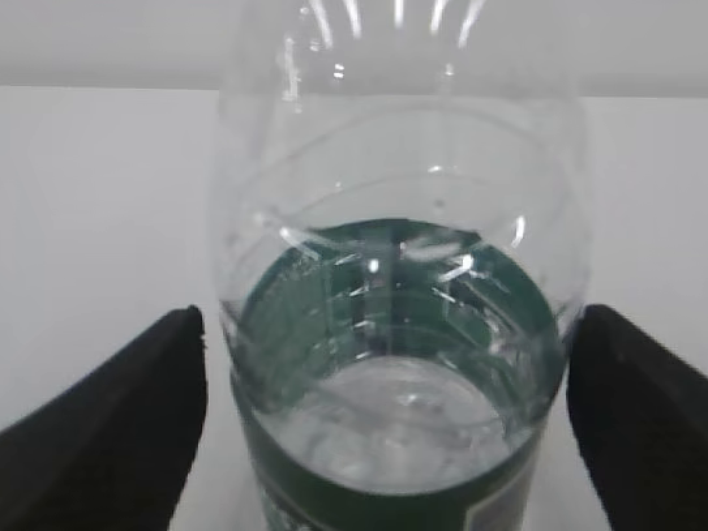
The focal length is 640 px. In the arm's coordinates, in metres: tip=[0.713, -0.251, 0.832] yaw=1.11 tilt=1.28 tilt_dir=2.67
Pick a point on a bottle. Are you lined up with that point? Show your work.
Bottle: at (352, 120)
Spot straight below the gripper: (375, 505)
Gap right in the picture ≈ -0.010 m
Gap up in the picture ≈ 0.202 m
Picture right, in the arm's axes = (cos(yaw), sin(yaw)) = (cos(1.11), sin(1.11)) = (0.445, 0.896)
Picture up, in the arm's axes = (-sin(yaw), cos(yaw)) = (-0.896, 0.445)
Move = gap right × picture right + gap up × picture up = -0.010 × (0.445, 0.896) + 0.202 × (-0.896, 0.445) = (-0.185, 0.081) m
Goal = tip + move = (0.713, -0.251) + (-0.185, 0.081) = (0.528, -0.170) m
Distance to move = √((-0.185)² + 0.081²) = 0.202 m
Lined up (within 0.02 m)? 0.202 ≥ 0.02, so no
